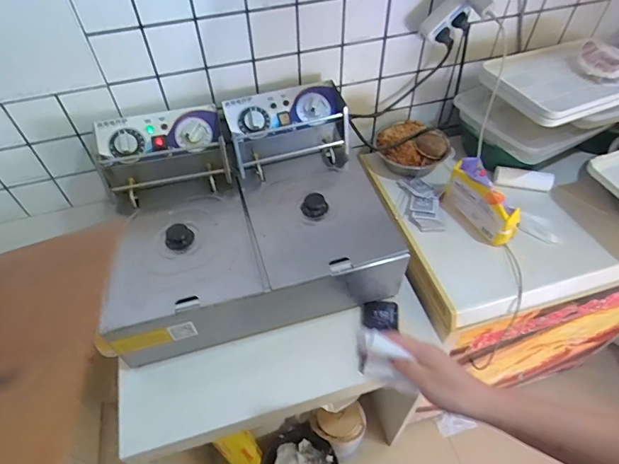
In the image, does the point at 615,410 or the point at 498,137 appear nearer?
the point at 498,137

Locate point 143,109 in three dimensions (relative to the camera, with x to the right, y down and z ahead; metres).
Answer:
(-0.345, -0.254, 0.854)

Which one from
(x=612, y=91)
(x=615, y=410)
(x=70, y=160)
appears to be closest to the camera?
(x=612, y=91)

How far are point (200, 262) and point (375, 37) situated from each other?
0.56 m

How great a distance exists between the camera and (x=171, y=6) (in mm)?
715

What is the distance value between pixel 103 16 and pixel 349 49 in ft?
1.50

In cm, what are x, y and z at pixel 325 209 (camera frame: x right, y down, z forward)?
(3.2, -4.7, 83.5)

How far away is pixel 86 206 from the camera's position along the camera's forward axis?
1.00 meters

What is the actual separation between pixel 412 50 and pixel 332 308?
56.1 centimetres

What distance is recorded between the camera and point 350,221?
841mm

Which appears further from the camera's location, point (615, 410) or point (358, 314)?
point (615, 410)

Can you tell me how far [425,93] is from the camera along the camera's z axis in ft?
3.12

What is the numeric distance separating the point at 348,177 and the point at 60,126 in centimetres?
60.1

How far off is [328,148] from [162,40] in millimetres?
386

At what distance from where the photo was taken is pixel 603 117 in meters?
0.90

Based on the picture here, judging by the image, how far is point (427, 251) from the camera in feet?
2.96

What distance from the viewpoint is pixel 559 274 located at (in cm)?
89.9

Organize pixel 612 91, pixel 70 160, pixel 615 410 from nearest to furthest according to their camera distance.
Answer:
pixel 612 91 < pixel 70 160 < pixel 615 410

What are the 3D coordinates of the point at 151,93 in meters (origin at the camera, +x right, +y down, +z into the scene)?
(-0.318, -0.281, 0.830)

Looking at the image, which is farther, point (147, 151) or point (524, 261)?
point (524, 261)

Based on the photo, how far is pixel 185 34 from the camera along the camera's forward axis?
29.86 inches

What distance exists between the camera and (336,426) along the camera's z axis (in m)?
1.21

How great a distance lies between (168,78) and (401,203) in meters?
0.56
